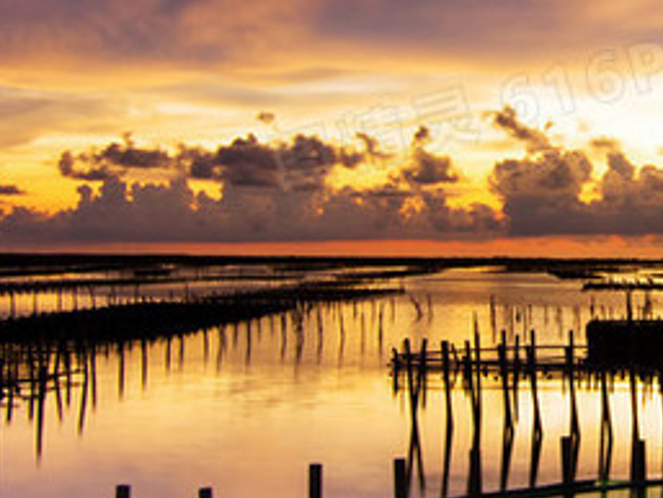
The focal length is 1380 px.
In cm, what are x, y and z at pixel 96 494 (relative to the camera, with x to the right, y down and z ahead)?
(-354, 392, 2319)

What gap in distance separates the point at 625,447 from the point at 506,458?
10.5 ft

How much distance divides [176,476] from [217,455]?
6.88 ft

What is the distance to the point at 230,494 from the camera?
22.5 meters

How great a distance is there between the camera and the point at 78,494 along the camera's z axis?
75.9 feet

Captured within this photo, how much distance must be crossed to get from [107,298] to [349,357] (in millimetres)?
40733

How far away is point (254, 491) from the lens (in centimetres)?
2264

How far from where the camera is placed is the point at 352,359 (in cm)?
4486

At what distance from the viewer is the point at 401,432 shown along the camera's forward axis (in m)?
28.2

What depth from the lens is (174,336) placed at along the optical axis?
54.5 m

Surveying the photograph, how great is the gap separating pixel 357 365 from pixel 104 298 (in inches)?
1696

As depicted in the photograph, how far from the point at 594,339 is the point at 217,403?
1022cm

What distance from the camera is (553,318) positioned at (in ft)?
203

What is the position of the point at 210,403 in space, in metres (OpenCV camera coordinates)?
(-2.65, 3.69, 33.95)

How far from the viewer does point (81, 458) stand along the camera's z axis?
26519 millimetres

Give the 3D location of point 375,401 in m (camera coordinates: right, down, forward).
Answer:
(1.17, 3.69, 33.73)

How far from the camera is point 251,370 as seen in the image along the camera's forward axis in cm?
4171
